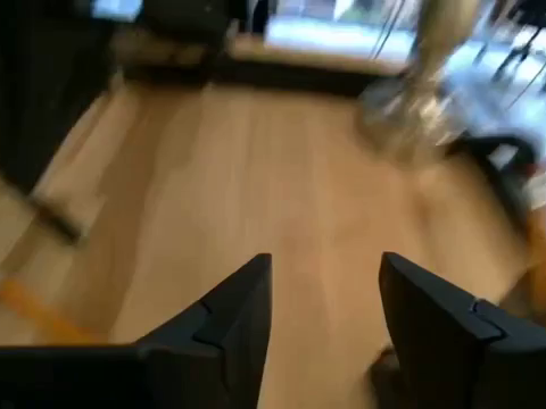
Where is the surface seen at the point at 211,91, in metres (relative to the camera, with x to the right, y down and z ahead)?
(-0.076, -0.140, 0.465)

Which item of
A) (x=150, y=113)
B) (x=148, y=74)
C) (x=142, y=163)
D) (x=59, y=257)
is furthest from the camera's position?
(x=148, y=74)

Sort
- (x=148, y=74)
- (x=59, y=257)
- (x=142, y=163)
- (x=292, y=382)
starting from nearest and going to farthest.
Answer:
(x=292, y=382), (x=59, y=257), (x=142, y=163), (x=148, y=74)

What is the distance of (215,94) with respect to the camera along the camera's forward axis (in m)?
0.46

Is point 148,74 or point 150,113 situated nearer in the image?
point 150,113

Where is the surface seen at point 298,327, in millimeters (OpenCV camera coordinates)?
(17, 81, 241)

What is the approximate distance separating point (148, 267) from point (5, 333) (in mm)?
86

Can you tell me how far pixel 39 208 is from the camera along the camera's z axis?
297 millimetres

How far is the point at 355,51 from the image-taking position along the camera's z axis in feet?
1.87

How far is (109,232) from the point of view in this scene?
0.29 meters

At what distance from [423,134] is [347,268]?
0.19 meters

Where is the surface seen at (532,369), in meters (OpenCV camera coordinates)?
(0.035, 0.022, 0.046)

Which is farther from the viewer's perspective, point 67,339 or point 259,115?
point 259,115

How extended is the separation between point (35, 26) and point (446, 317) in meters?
0.21

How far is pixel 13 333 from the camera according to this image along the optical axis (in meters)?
0.23

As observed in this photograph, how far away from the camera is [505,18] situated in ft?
8.46

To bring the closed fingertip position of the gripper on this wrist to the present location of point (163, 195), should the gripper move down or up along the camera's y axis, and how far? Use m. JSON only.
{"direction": "up", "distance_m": 0.026}

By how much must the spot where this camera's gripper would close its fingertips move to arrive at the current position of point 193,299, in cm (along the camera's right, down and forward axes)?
(-7.0, 4.4, 14.2)

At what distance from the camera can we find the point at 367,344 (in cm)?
23.6

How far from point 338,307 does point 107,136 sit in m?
0.28

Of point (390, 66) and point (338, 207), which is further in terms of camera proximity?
point (390, 66)

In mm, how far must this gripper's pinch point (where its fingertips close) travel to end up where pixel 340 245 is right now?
192

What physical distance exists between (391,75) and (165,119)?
30.8 centimetres

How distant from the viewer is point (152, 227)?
0.963ft

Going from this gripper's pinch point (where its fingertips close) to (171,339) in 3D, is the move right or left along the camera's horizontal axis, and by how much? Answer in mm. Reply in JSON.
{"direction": "left", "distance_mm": 34}

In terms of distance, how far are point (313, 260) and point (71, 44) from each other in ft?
0.66

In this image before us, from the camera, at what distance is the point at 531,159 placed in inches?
15.10
